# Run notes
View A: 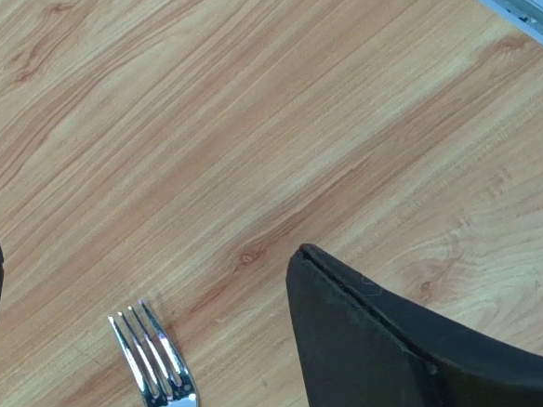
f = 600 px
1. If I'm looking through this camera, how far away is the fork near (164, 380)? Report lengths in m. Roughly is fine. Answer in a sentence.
I'd estimate 0.25 m.
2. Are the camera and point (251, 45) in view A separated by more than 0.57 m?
no
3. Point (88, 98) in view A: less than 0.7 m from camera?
yes
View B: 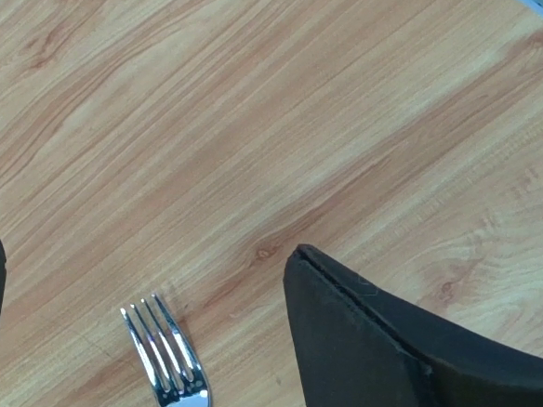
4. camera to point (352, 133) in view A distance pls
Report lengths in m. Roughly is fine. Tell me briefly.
Roughly 0.27 m from the viewpoint.
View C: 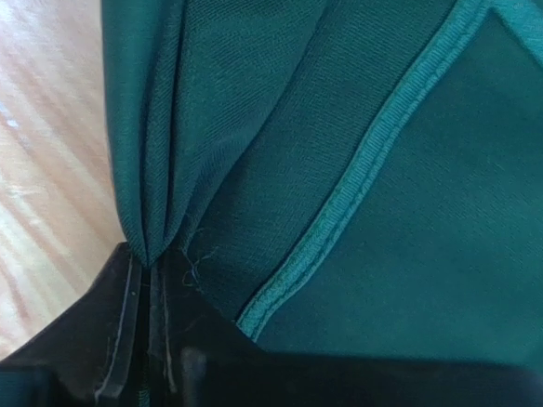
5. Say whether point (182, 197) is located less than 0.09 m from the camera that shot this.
no
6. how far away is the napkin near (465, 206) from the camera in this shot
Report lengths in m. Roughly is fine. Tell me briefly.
Roughly 0.17 m from the viewpoint.
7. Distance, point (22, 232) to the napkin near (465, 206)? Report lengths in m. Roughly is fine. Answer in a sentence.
They're about 0.11 m apart.
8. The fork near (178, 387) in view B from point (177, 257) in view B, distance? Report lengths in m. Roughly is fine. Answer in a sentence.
I get 0.06 m.
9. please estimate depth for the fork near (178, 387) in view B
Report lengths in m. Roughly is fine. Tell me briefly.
Roughly 0.25 m from the viewpoint.
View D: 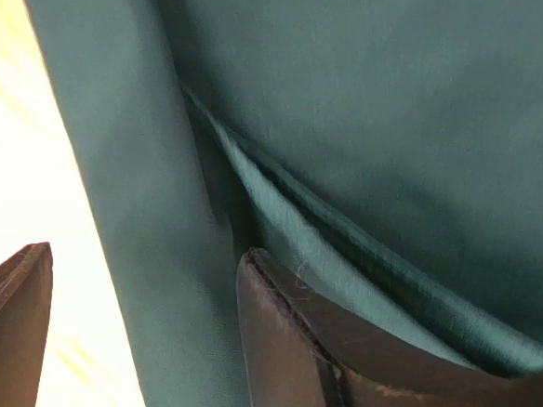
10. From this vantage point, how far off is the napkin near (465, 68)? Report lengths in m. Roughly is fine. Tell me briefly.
Approximately 0.16 m.
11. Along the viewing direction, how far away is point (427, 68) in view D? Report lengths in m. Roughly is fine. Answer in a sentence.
I'd estimate 0.17 m.
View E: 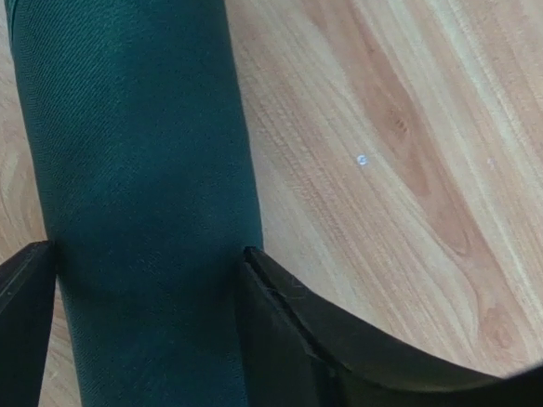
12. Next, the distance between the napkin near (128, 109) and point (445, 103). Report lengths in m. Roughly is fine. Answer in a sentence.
They're about 0.11 m apart.
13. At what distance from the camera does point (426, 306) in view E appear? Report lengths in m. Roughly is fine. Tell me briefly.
0.21 m from the camera.
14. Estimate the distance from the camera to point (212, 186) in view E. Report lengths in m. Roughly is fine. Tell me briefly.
About 0.14 m.
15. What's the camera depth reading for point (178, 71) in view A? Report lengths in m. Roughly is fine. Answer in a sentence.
That's 0.29 m.
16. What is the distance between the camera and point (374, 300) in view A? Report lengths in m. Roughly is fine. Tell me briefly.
0.11 m.
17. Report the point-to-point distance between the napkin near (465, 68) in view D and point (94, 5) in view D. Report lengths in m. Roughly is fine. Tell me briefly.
Somewhere around 0.10 m.
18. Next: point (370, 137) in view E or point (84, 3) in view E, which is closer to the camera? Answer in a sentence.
Point (84, 3) in view E is nearer the lens.
